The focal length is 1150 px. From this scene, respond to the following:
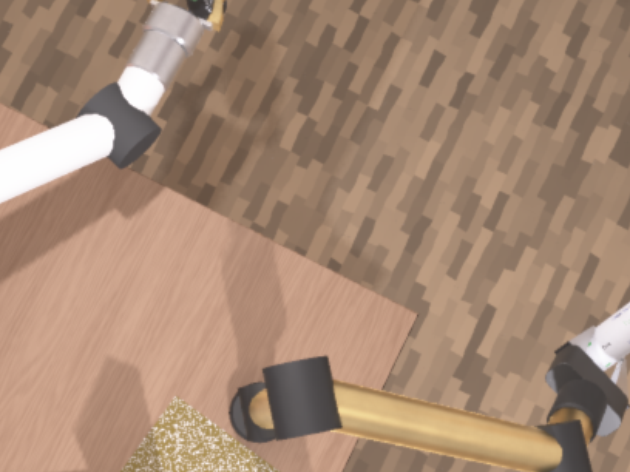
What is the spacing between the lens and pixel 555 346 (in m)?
2.386

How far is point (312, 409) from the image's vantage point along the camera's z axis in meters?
1.034

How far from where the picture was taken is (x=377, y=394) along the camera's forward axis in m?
1.098

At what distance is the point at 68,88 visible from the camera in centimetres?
235.7

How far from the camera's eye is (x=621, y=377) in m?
1.469

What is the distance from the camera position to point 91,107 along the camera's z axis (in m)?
1.402

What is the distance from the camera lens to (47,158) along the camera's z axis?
4.414 feet

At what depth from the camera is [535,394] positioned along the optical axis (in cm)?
236.4
